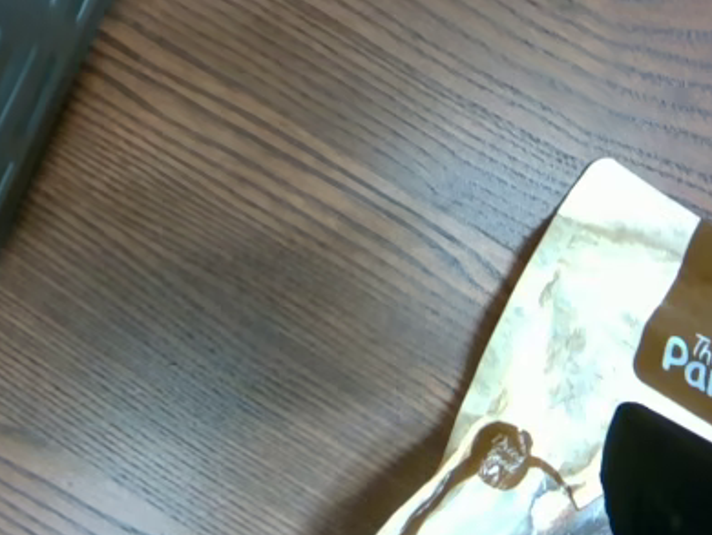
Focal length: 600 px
measured depth of the packet at 654,318 = 0.201 metres.
required lateral move for the packet at 654,318 = Right.
